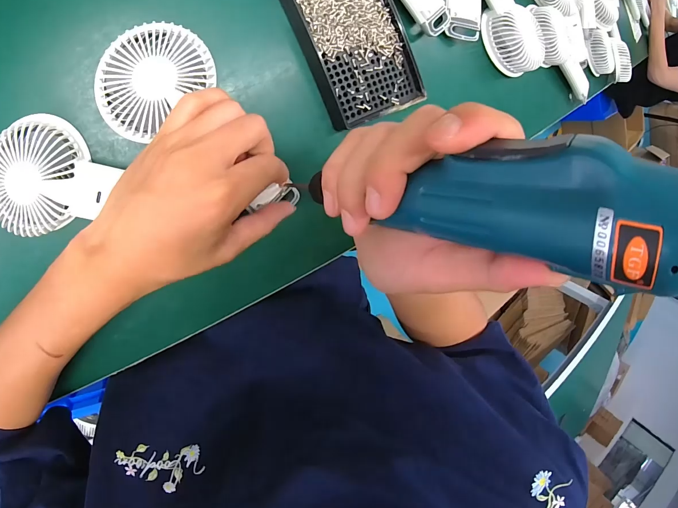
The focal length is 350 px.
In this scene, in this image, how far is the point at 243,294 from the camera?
0.301 metres

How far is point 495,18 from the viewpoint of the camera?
0.961 ft

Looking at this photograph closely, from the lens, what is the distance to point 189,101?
180mm

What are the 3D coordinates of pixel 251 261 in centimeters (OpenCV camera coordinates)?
(-7.6, 0.7, 29.7)

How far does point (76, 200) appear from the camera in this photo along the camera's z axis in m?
0.182

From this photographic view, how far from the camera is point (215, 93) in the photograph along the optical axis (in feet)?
0.617

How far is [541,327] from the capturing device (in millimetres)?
991

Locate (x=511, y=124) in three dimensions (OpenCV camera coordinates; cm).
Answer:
(6.9, -4.8, 11.7)

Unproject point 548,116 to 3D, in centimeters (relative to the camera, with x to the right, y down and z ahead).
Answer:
(29.5, -17.8, 39.0)

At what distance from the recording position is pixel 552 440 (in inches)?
8.41

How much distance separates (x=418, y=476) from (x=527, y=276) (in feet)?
0.525

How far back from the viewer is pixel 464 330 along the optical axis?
1.073 feet

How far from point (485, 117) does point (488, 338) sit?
269mm

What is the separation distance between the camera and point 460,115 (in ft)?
0.358
